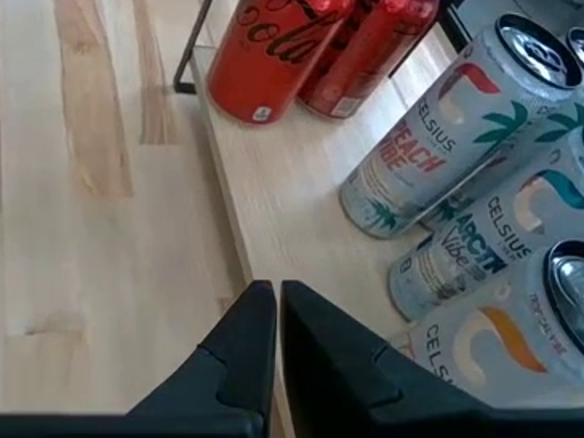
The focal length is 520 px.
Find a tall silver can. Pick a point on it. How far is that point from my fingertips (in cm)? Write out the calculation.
Where the fingertips would meet: pixel (288, 306), depth ≈ 10.9 cm
Tall silver can: pixel (512, 77), depth ≈ 25.7 cm
Forward = object depth - fingertip depth = 25.7 - 10.9 = 14.8 cm
Right of the fingertips ≈ 12.6 cm
Down from the fingertips ≈ -8.8 cm
Straight-line distance = √(forward² + right² + down²) = √(14.8² + 12.6² + (-8.8)²) = 21.3 cm
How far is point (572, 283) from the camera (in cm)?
18.1
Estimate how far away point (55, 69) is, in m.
0.406
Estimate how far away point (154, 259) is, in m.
0.351
